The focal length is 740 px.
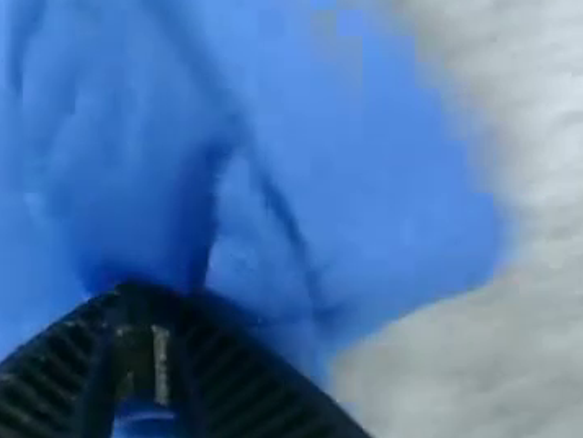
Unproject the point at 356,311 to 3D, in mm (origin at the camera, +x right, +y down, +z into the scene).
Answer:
(12, 17, 137)

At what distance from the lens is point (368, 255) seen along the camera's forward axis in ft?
0.43

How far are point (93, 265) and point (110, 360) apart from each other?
0.02 metres

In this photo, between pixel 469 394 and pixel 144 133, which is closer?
pixel 144 133

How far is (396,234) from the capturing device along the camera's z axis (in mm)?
129

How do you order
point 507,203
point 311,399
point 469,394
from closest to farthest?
point 311,399 → point 507,203 → point 469,394

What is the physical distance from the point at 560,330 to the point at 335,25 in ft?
0.23

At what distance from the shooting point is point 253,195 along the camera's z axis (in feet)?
0.40

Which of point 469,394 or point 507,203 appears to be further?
point 469,394

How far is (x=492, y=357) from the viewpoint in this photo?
14.3cm

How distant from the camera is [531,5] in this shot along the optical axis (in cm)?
10.9

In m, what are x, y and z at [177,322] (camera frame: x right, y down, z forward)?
(-0.019, 0.017, 0.122)

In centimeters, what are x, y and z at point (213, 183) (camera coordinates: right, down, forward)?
(-1.3, -0.6, 11.9)

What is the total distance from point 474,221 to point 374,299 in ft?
0.07

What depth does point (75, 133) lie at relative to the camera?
0.12 metres

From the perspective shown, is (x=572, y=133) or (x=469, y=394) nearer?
(x=572, y=133)

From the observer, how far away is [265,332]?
134 millimetres

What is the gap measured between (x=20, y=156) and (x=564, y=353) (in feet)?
0.34

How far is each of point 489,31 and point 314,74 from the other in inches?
0.99

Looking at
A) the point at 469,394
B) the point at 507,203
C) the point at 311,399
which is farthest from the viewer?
the point at 469,394

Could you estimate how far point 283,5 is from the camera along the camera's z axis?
0.11m

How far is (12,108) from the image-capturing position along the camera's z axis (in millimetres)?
114
